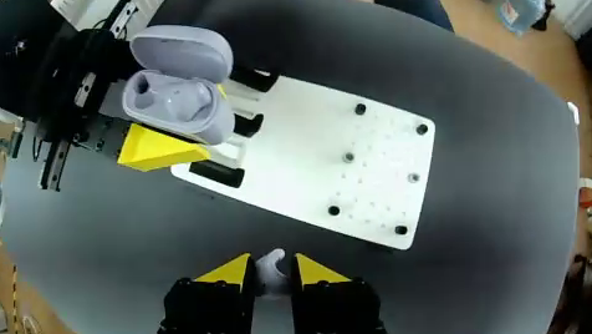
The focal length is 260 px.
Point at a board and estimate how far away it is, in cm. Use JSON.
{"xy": [377, 191], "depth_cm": 27.8}
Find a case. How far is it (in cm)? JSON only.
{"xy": [180, 85], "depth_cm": 9.9}
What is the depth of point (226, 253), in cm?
28.7
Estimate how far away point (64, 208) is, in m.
0.321
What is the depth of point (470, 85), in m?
0.299
